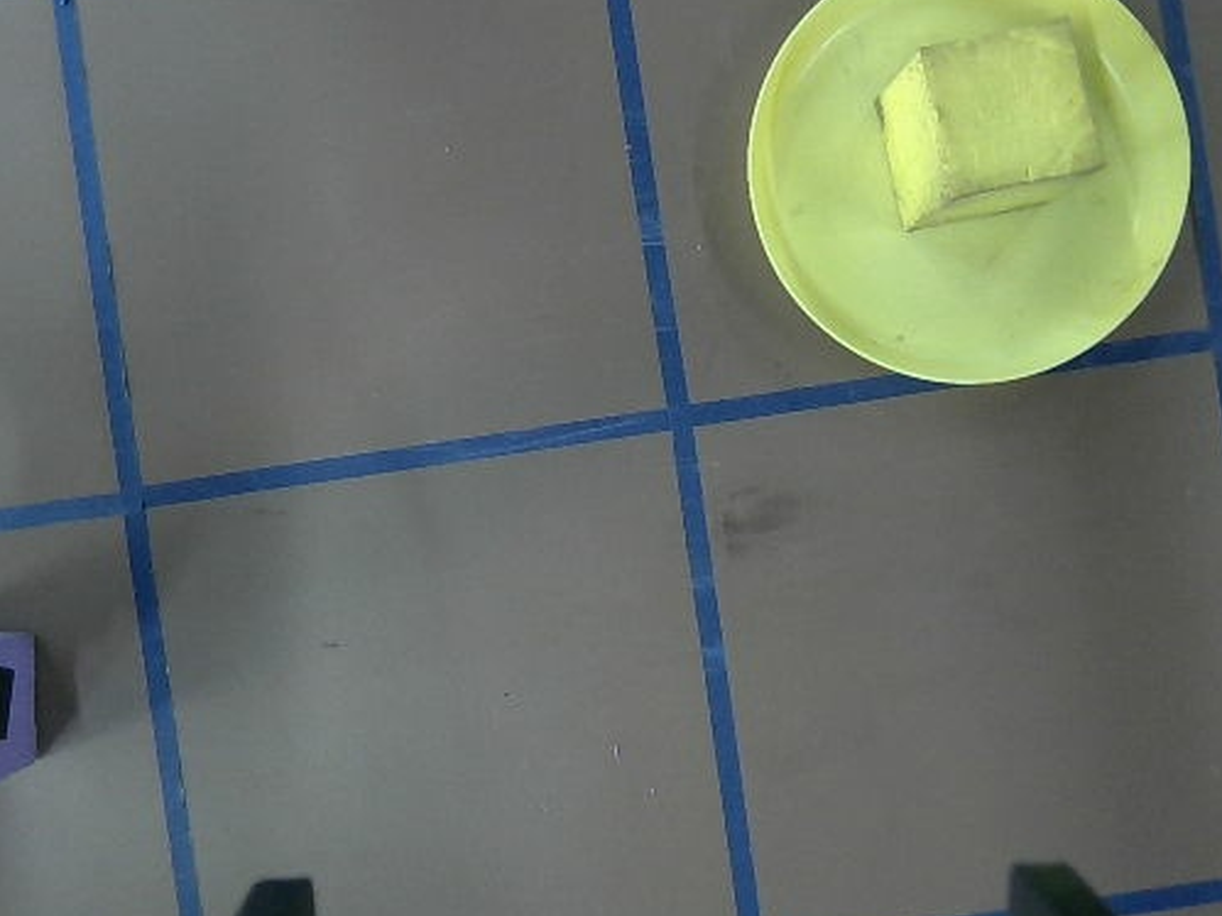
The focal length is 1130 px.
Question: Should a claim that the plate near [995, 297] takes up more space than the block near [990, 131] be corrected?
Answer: no

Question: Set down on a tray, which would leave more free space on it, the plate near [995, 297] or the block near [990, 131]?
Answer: the block

